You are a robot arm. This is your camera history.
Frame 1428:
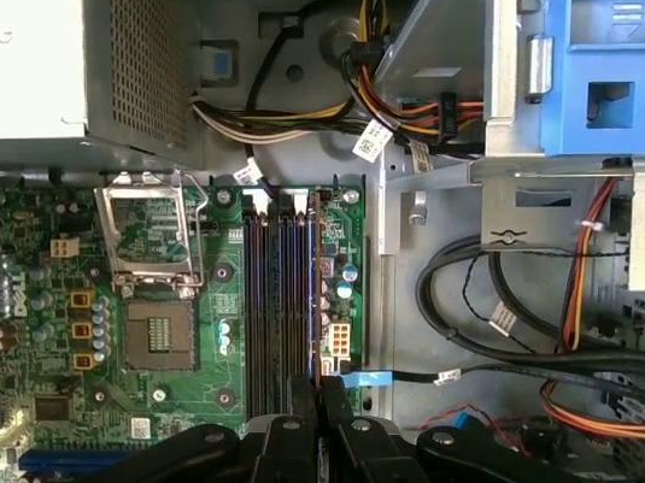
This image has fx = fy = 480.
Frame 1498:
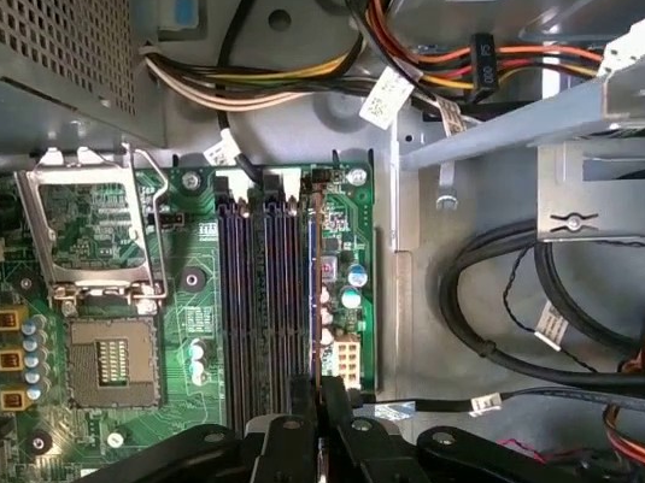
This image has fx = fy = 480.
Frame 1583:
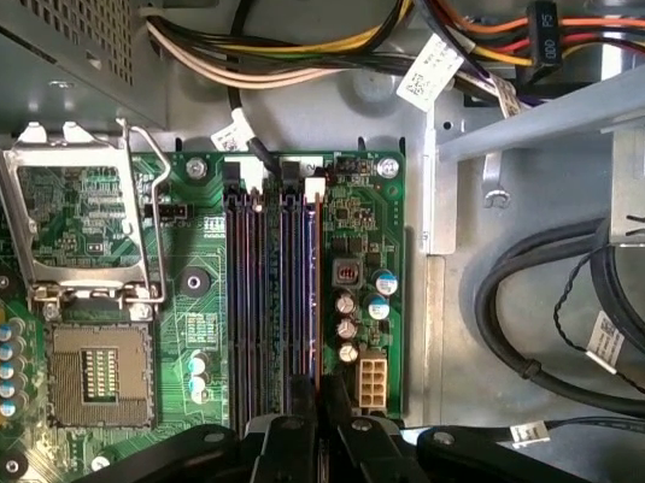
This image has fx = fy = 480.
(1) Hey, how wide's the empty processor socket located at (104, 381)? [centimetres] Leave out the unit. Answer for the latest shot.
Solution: 3.9
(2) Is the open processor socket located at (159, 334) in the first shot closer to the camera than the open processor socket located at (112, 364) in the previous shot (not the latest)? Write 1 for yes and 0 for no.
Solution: 0
